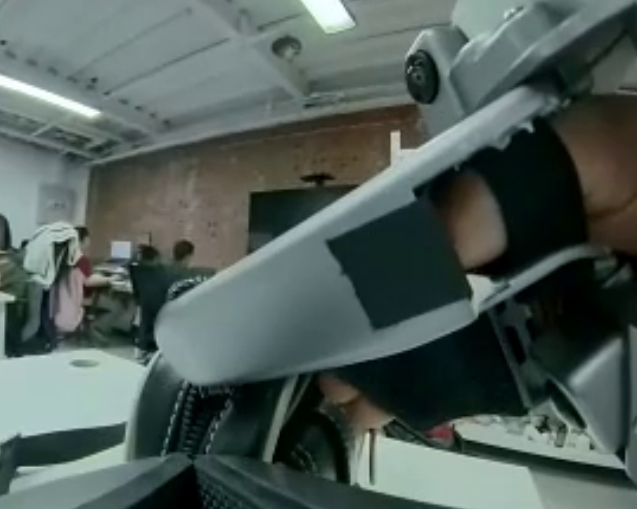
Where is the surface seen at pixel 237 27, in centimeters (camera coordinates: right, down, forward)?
(-45.9, -160.0, 228.0)

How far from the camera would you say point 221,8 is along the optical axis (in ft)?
6.909

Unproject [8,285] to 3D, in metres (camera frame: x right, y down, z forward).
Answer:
(-1.587, 0.141, 1.388)

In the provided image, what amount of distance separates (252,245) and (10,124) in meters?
3.421

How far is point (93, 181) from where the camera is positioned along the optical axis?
4529 mm

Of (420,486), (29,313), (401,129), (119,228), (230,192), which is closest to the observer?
(420,486)

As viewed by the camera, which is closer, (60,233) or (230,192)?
(60,233)

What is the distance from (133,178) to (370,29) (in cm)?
331.1

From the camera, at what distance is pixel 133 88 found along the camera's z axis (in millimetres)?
3176

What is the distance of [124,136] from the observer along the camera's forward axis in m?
4.103

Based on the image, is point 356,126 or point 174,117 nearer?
point 356,126

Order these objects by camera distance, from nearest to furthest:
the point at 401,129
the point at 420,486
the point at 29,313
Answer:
the point at 420,486 → the point at 29,313 → the point at 401,129

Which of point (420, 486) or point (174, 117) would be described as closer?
point (420, 486)

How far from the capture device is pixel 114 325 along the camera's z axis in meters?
3.446

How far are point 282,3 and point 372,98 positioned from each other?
117.5cm

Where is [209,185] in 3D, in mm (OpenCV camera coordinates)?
(-1138, -764, 3741)

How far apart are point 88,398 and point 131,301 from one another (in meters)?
3.563

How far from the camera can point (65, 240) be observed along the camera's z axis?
1.708 meters

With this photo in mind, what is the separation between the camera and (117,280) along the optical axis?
333.8 cm

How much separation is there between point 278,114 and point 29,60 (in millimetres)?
2430

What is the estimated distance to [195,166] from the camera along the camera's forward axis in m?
3.842

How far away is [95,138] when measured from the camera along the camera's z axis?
3906mm

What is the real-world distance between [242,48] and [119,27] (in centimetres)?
98.5
